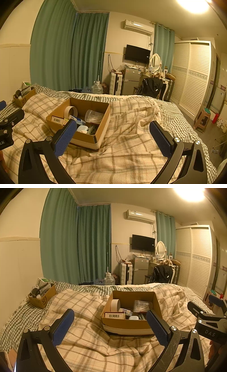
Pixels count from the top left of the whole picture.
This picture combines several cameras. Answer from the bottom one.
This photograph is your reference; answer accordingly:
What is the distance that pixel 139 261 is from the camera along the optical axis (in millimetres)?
1997

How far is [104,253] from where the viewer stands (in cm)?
228.1

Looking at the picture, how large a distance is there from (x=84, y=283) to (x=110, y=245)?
1.285 m

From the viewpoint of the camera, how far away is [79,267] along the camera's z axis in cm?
229.5

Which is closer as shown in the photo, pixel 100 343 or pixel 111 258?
pixel 100 343

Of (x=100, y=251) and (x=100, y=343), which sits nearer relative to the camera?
(x=100, y=343)

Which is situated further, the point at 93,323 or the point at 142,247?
the point at 142,247

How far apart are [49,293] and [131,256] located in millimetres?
2169

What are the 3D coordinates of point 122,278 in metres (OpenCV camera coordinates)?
(0.301, -0.165, 2.083)

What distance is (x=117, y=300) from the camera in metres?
0.404

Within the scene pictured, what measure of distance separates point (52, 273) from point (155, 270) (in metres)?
1.675

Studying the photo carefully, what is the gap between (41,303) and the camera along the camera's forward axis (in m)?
0.424

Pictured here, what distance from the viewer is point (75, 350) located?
17.7cm

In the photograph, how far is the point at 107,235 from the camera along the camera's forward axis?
211.1cm

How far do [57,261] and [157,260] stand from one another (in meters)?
2.408

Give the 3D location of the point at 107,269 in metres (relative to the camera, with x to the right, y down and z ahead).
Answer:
(-0.066, -0.432, 2.430)

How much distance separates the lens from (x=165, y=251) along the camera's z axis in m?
2.161
